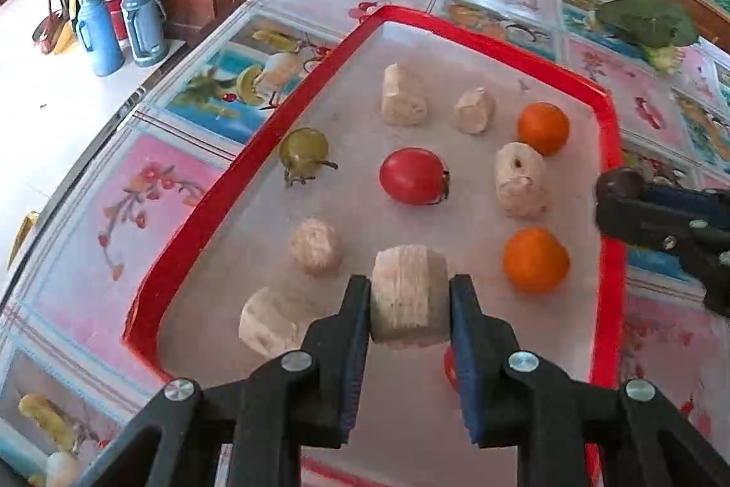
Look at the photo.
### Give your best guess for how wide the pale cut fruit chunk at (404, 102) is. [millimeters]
About 27 mm, judging by the image.

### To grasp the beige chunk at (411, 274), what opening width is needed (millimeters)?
roughly 22 mm

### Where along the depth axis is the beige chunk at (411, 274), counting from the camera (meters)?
The depth is 0.108 m.

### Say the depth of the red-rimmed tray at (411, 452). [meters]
That's 0.136 m.

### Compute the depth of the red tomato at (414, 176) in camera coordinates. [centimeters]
Somewhere near 19.4 cm.

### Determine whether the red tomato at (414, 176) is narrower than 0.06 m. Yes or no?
Yes.

